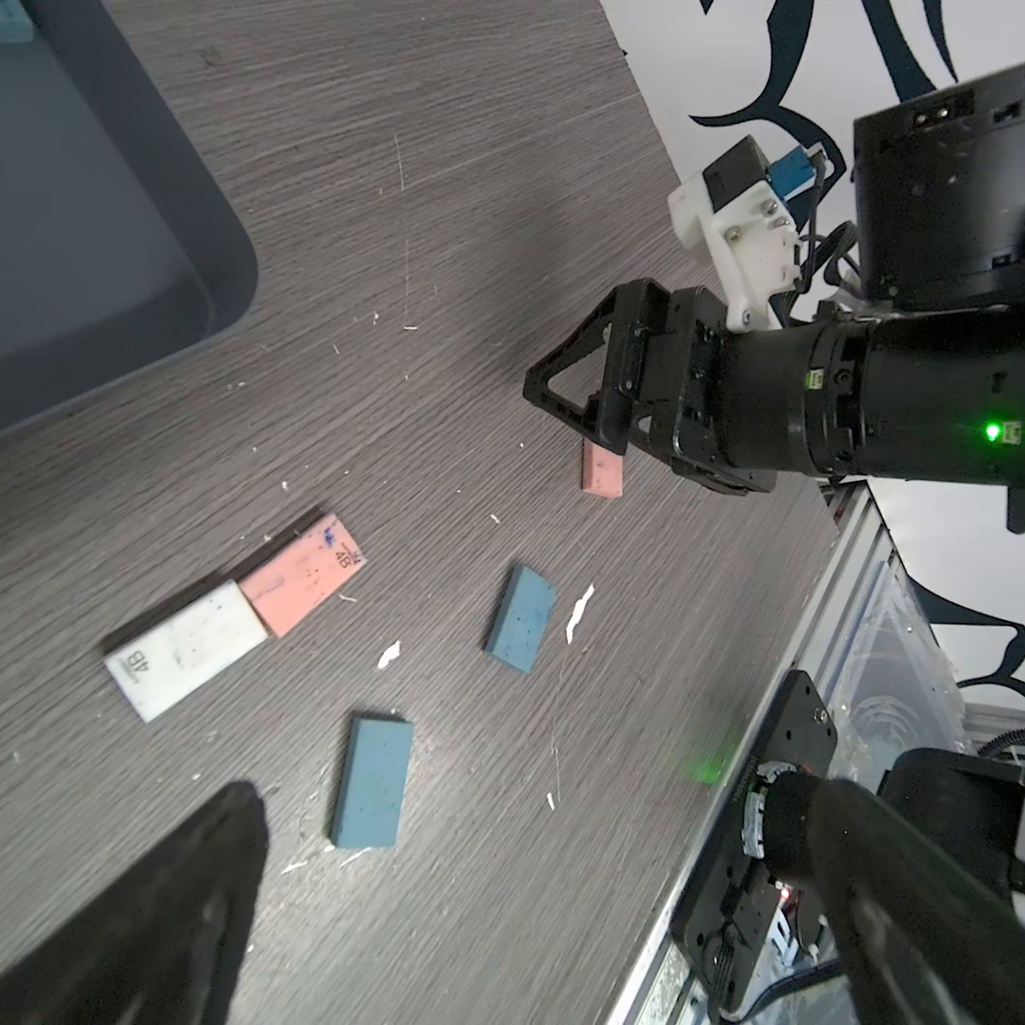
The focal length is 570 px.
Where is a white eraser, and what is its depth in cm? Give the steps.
Pixel: (157, 667)
Opposite edges: (167, 619), (207, 680)
Size in pixels = sqrt((207 - 167)^2 + (680 - 619)^2) = 73 px
Actual size ≈ 2.4 cm
Distance from the camera = focal length * actual size / size in pixels = 570 * 2.4 / 73 = 18.7 cm
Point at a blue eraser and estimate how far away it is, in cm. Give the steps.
Pixel: (379, 738)
Opposite edges: (343, 780), (404, 790)
Size in pixels = sqrt((404 - 343)^2 + (790 - 780)^2) = 62 px
Actual size ≈ 2.6 cm
Distance from the camera = focal length * actual size / size in pixels = 570 * 2.6 / 62 = 23.9 cm
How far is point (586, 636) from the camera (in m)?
0.326
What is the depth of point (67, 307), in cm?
19.8
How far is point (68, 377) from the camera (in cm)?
19.5
